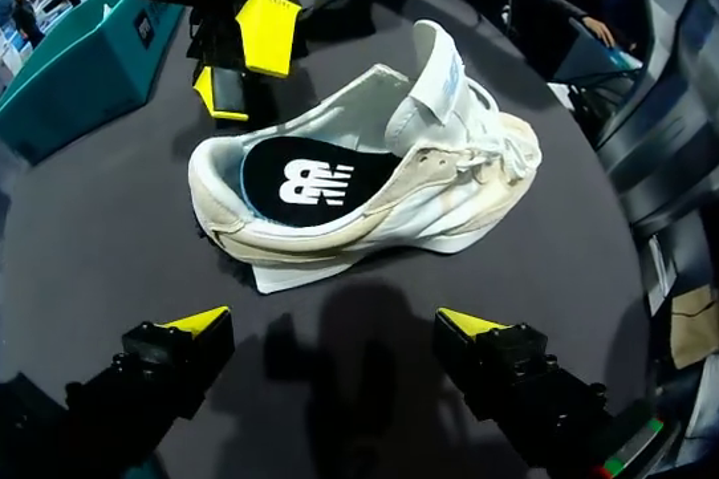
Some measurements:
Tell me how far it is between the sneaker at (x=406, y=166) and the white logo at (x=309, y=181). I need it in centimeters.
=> roughly 6.2 centimetres
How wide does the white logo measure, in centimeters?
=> Approximately 3.6 centimetres.
